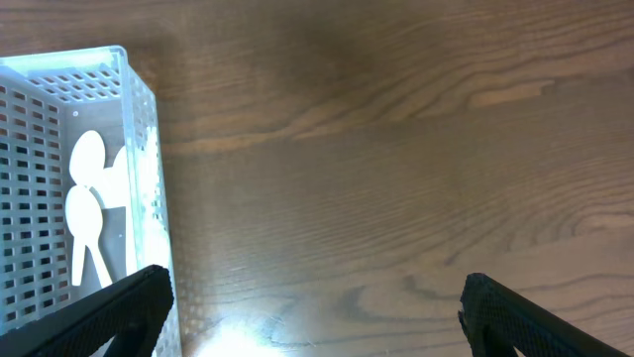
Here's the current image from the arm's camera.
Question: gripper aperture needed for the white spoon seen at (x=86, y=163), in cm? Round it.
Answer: About 4 cm

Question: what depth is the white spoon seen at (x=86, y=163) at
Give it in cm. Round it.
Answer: About 36 cm

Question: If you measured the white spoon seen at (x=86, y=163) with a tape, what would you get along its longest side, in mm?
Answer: About 63 mm

